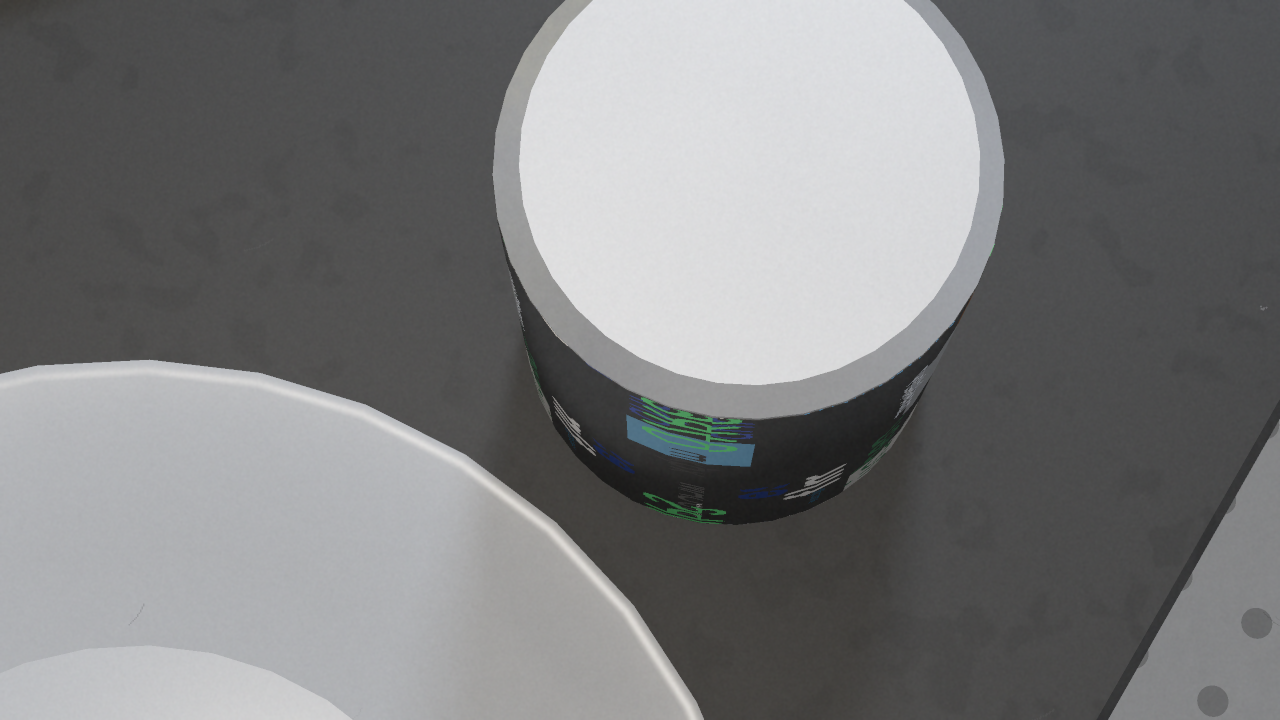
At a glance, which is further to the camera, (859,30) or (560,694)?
(560,694)

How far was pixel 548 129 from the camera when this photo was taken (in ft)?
1.222

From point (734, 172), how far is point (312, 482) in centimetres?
12.1

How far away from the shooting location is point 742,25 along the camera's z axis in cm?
37.6

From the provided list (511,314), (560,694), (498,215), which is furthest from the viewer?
(511,314)

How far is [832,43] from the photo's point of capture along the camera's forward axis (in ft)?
1.230

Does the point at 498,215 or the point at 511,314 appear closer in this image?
the point at 498,215

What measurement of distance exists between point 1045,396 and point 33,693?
19.0 cm

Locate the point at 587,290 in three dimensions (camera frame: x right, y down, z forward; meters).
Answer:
(-0.007, -0.010, 0.367)

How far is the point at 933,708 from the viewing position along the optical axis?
46.4 centimetres

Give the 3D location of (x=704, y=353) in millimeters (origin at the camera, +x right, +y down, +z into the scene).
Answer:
(9, -1, 365)

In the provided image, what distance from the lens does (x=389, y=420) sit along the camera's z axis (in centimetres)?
45.2

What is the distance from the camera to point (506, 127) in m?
0.375

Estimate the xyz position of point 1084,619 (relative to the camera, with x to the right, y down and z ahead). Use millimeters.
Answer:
(80, 47, 467)

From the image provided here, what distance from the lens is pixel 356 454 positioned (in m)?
0.453

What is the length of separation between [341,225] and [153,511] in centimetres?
6.5

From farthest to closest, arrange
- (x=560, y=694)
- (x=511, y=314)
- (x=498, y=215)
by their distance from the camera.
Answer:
(x=511, y=314) → (x=560, y=694) → (x=498, y=215)

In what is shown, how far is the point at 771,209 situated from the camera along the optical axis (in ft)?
1.213

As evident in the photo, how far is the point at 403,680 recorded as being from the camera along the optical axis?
458 millimetres

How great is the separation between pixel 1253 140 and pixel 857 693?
12.8 cm

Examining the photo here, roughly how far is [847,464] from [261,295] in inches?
4.67

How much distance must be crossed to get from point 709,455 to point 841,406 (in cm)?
3.4
